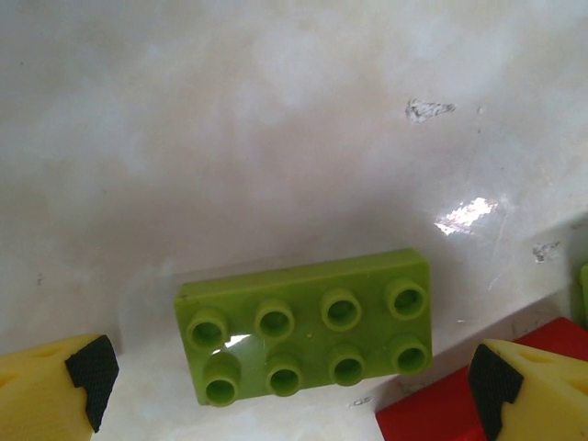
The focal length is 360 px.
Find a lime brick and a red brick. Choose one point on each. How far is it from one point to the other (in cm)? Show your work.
Lime brick: pixel (308, 326), depth ≈ 9.1 cm
Red brick: pixel (423, 413), depth ≈ 10.1 cm
Gap across the image ≈ 4.3 cm
Depth gap = 10.1 - 9.1 = 1.0 cm
Distance = √(gap across the image² + depth gap²) = √(4.3² + 1.0²) = 4.4 cm
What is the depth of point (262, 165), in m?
0.089
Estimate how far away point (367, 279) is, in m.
0.089
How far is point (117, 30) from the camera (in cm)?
8.0
